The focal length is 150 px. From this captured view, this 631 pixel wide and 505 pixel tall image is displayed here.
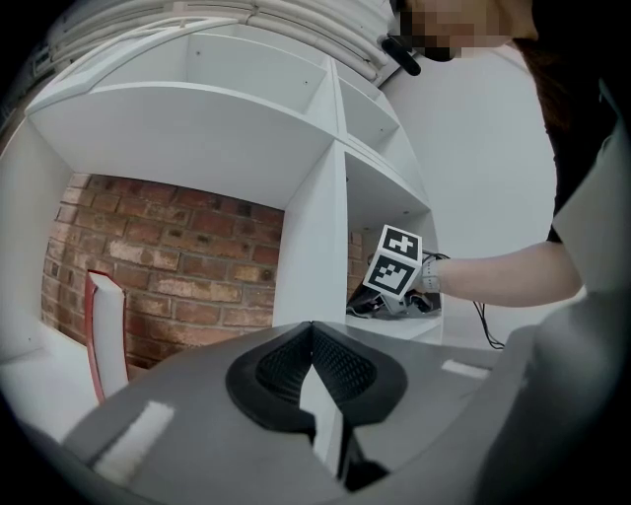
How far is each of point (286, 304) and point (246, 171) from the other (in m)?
0.249

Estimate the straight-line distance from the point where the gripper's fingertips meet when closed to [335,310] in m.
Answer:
0.017

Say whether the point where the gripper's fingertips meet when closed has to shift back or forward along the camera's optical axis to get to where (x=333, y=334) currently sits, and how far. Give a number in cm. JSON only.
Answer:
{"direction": "back", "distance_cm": 2.8}

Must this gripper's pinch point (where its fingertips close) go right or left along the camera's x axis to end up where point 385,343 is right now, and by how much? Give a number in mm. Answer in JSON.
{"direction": "right", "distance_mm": 28}

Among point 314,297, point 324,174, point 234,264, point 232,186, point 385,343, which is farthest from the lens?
point 234,264

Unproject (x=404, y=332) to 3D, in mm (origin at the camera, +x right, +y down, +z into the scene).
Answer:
(124, 113, 169)

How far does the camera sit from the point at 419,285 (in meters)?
0.200

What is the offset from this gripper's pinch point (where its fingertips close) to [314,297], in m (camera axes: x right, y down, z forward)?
(-0.008, -0.002, 0.049)

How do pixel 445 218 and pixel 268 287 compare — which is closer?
pixel 268 287

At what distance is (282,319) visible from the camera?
24.7 centimetres

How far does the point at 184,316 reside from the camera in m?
0.275

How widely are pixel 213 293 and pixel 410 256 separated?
16.31 inches

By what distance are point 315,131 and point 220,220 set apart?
33.0 centimetres

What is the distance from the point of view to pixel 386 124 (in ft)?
1.262

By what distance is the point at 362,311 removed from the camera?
0.928 ft

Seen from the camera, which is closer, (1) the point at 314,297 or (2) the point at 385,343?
(2) the point at 385,343

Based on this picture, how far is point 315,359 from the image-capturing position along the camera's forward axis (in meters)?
0.096

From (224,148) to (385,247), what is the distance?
11.21 inches

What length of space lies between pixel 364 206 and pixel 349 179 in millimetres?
99

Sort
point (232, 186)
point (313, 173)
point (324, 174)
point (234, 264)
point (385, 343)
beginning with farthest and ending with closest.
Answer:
1. point (234, 264)
2. point (232, 186)
3. point (313, 173)
4. point (324, 174)
5. point (385, 343)

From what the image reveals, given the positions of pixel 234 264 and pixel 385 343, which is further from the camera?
pixel 234 264

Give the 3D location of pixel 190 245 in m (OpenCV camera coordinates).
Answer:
(-0.310, -0.013, 0.313)

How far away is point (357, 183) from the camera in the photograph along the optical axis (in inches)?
9.42

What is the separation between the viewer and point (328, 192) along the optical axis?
165mm

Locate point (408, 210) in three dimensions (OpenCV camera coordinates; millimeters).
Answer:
(217, -91, 301)

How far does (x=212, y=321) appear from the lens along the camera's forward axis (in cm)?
30.5

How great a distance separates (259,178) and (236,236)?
18.5 cm
